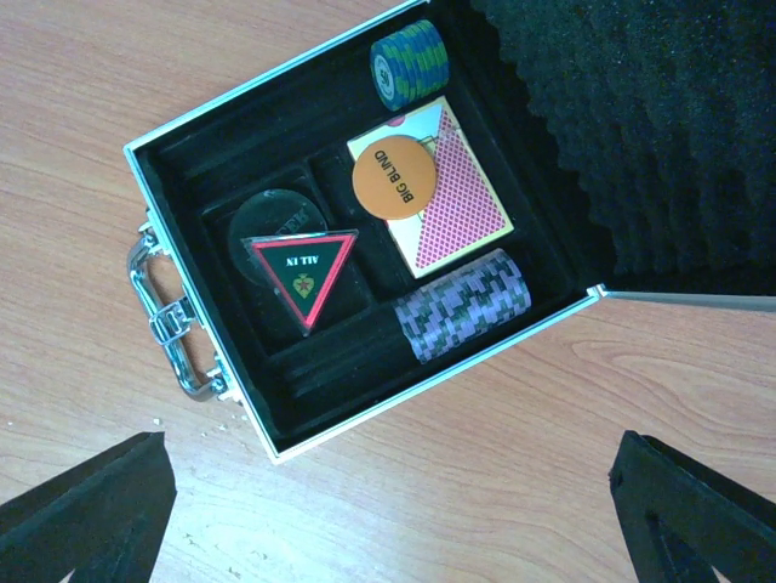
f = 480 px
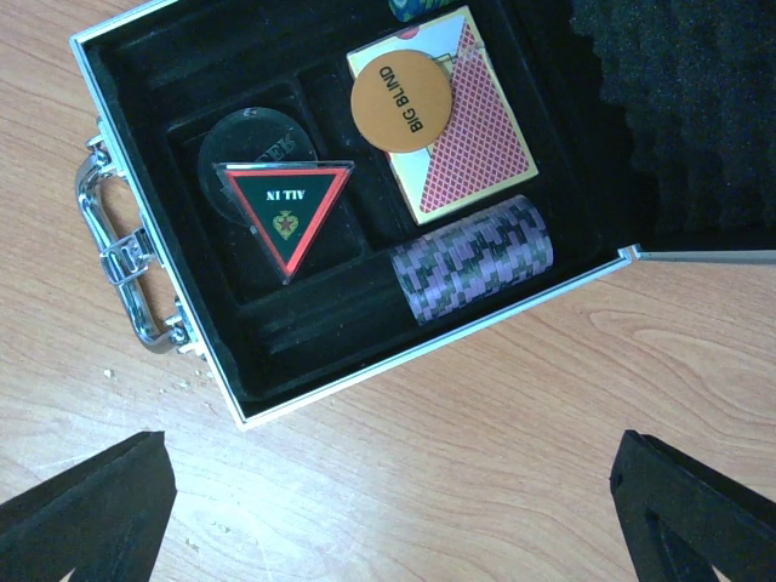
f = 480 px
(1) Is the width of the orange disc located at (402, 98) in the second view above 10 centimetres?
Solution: no
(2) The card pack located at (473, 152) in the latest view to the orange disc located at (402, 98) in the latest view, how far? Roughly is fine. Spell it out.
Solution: four centimetres
